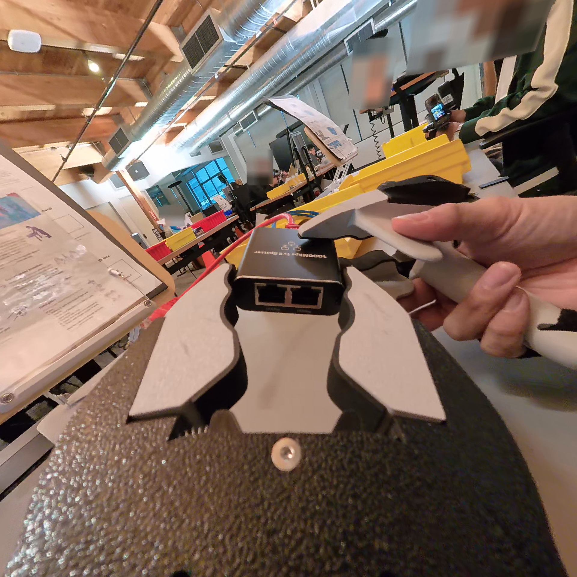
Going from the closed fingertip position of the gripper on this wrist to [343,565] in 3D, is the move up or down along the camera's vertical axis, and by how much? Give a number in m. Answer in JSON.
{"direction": "down", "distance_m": 0.053}

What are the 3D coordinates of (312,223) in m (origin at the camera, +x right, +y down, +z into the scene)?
(0.013, -0.036, 0.135)

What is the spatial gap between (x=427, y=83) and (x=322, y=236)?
319.9cm

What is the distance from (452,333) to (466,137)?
1.044m

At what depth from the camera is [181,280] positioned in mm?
4863

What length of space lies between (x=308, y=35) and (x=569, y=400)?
6379mm

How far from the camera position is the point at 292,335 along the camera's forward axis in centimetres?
33.6

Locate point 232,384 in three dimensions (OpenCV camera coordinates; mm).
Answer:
(-16, 28, 70)

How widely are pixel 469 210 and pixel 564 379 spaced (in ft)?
0.456

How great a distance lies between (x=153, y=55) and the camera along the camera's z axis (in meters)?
3.448

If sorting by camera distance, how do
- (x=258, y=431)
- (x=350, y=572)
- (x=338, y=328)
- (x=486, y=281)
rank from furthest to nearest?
(x=338, y=328), (x=258, y=431), (x=486, y=281), (x=350, y=572)

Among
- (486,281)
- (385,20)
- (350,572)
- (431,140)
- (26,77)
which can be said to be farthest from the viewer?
(385,20)

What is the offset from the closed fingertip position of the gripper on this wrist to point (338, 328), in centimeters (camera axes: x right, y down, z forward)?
(6.3, 6.1, 16.1)

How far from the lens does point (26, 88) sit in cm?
323.0

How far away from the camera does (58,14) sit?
2561 mm

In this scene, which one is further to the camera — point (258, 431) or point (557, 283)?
point (258, 431)

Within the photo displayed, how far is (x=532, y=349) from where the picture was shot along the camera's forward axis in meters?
0.132

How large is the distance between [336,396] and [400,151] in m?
1.567

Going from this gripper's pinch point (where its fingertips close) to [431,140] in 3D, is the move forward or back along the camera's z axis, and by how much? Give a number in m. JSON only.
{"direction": "forward", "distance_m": 0.548}

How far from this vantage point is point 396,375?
69mm

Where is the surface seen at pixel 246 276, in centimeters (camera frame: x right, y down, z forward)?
(-2.0, -0.6, 11.5)

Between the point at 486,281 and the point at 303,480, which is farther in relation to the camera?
the point at 486,281

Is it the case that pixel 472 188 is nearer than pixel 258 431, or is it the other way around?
pixel 258 431

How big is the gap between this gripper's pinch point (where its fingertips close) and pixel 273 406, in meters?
0.166

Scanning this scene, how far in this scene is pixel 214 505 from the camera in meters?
0.042

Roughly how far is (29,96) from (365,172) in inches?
195.55

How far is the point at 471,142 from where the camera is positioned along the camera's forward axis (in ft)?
2.901
